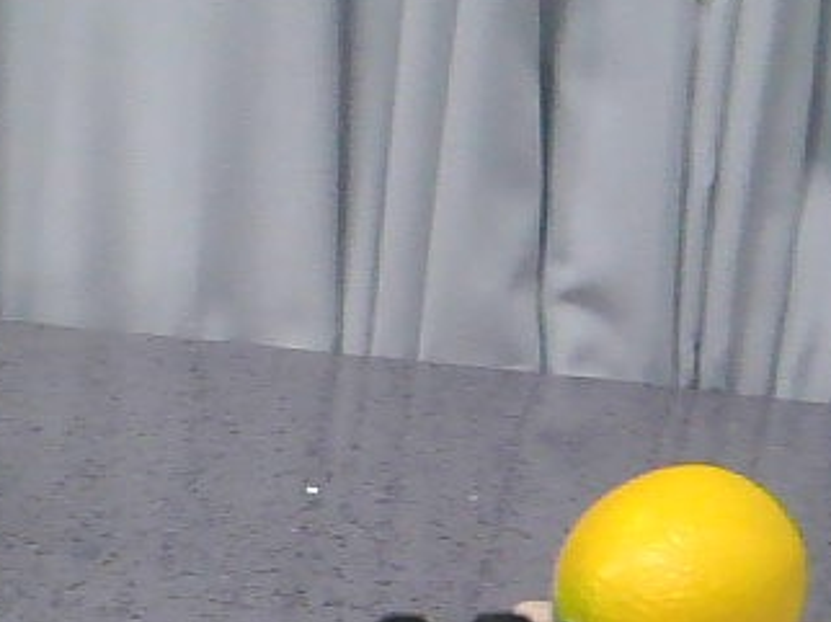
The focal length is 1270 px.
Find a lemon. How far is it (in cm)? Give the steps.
Position in the image: (682, 569)
Opposite edges: (556, 581), (806, 581)
Apparent size = 806 − 556 = 250 px
Real size ≈ 7.6 cm
Depth = focal length × real size ÷ apparent size = 1270 × 7.6 ÷ 250 = 38.6 cm
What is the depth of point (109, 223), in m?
0.728
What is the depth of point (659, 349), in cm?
76.4
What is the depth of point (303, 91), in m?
0.701
